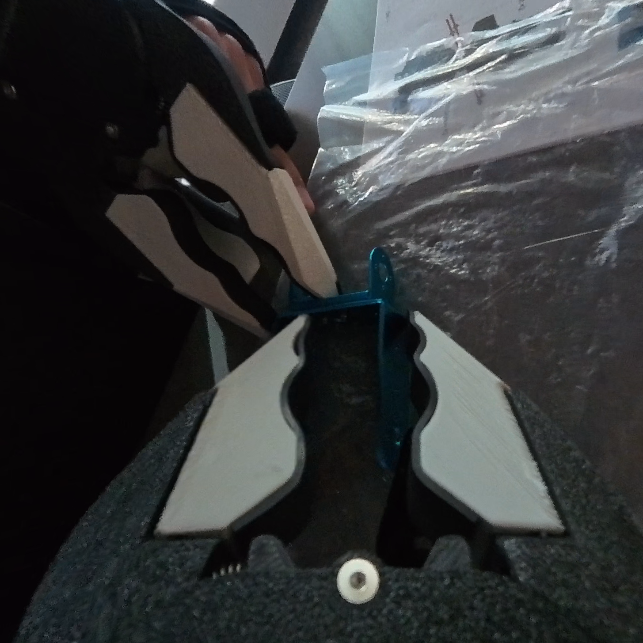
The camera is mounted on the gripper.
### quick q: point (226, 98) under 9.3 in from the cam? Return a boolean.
True

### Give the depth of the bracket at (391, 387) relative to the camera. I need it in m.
Close to 0.131 m.

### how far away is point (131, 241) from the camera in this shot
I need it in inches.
Around 6.9 in.

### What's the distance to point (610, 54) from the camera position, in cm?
Roughly 13.3 cm from the viewpoint.

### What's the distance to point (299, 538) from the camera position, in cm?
Point (299, 538) sits about 15.8 cm away.

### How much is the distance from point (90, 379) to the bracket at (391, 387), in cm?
The distance is about 18.9 cm.

